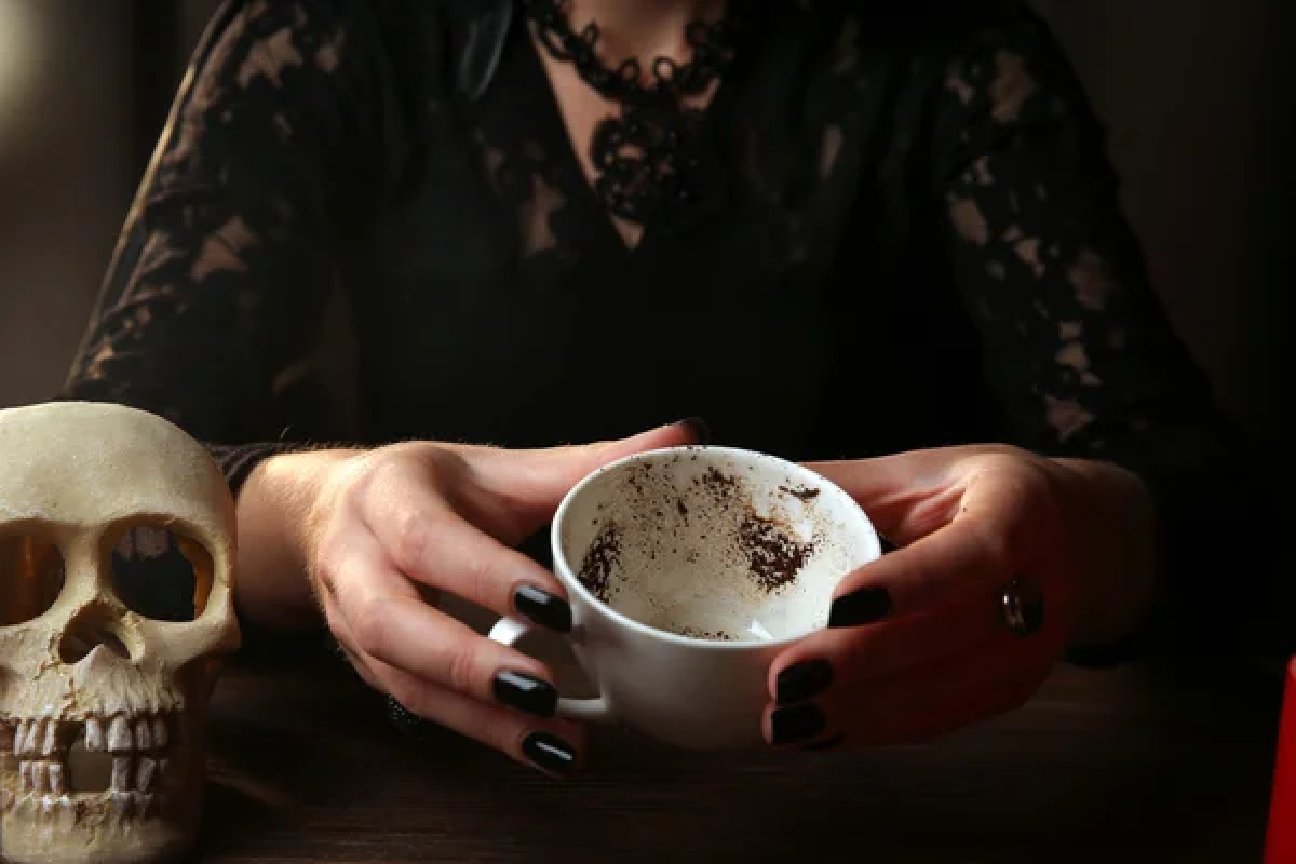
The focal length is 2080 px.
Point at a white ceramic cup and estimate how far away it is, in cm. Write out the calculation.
Location: (698, 586)
Opposite edges: (560, 711), (824, 478)
Size in pixels = √((824 − 560)² + (711 − 478)²) = 352 px
Physical size ≈ 10.4 cm
Depth = focal length × physical size ÷ size in pixels = 2080 × 10.4 ÷ 352 = 61.5 cm
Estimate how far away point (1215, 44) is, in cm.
82.0
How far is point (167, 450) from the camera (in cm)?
63.6
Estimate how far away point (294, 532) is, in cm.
69.8
